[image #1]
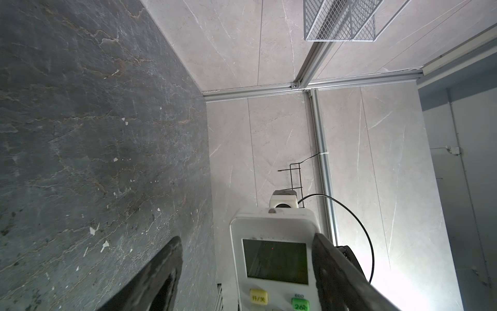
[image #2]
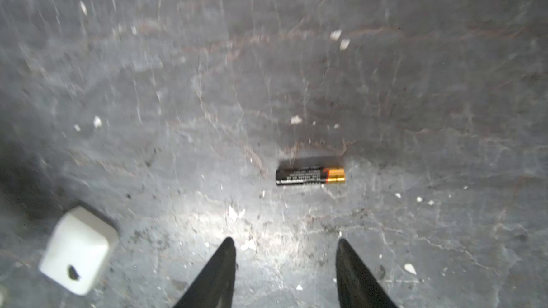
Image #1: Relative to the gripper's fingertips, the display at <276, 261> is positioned 18 millimeters right, 16 millimeters down and 3 millimeters forward.
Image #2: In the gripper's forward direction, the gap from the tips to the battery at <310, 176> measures 49 millimeters.
